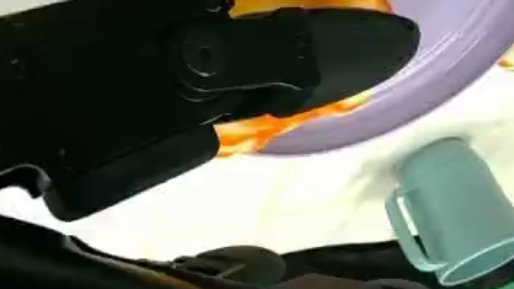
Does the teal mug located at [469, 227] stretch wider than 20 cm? no
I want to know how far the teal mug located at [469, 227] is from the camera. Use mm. It's roughly 414 mm from the lens.
